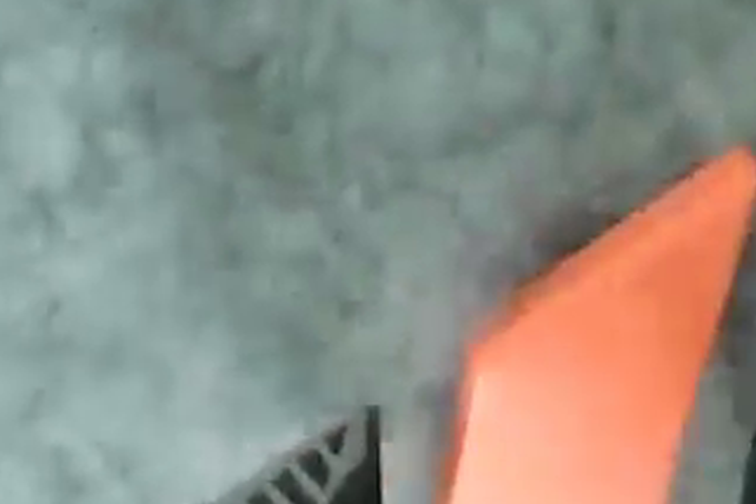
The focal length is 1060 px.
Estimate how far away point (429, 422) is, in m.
0.122
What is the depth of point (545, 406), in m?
0.112
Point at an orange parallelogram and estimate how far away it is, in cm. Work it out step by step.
Pixel: (580, 413)
Opposite edges: (458, 384), (678, 451)
Size in pixels = √((678 − 458)² + (451 − 384)²) = 230 px
True size ≈ 2.5 cm
Depth = focal length × true size ÷ size in pixels = 1060 × 2.5 ÷ 230 = 11.5 cm
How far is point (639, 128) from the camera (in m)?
0.109
